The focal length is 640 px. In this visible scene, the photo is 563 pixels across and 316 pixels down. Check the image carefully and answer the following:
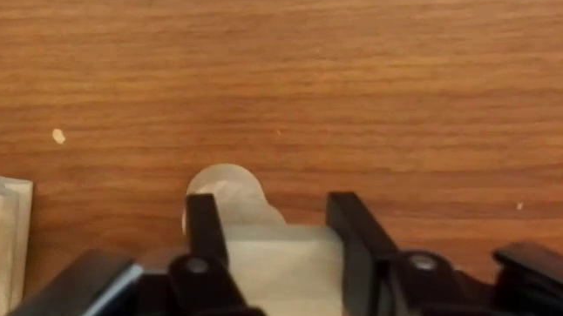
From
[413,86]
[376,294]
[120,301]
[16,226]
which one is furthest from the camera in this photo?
[413,86]

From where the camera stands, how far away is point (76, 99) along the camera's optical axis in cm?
22.7

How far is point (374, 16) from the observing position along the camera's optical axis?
0.234m

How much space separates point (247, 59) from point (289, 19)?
0.066ft

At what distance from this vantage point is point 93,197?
0.768ft

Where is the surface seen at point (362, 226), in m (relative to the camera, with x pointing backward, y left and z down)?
(-0.159, -0.019, 0.017)

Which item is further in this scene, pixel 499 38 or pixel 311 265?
pixel 499 38

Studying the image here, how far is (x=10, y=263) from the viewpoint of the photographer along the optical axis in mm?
213

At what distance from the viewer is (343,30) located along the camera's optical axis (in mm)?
233

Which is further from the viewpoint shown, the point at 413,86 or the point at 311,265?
the point at 413,86

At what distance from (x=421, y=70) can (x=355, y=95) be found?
2.4cm

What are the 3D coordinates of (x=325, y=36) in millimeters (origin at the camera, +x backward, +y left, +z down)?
(-233, -15, -43)

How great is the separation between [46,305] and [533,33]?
0.645ft

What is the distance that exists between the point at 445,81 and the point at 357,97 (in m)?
0.031

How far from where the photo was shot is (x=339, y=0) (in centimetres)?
23.2

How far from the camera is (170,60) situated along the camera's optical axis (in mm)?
229

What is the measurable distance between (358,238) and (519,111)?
0.119 meters

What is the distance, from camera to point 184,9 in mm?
226

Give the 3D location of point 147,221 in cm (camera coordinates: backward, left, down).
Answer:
(-23.8, 5.1, 2.4)

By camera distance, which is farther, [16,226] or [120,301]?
[16,226]

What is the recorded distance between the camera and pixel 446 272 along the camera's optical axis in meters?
0.129

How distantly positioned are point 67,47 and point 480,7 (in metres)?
0.146

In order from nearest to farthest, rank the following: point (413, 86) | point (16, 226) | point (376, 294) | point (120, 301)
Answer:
1. point (120, 301)
2. point (376, 294)
3. point (16, 226)
4. point (413, 86)
